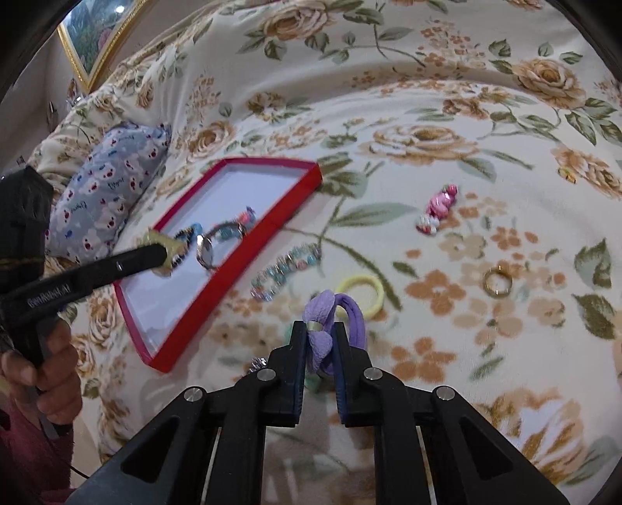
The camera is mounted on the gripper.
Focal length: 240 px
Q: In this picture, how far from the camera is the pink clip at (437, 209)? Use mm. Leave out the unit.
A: 186
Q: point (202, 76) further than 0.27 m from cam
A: yes
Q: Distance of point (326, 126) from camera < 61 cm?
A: yes
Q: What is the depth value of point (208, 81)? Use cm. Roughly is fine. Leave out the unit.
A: 46
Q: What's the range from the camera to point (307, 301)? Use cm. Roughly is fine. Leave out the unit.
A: 18
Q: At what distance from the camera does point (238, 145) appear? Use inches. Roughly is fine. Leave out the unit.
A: 19
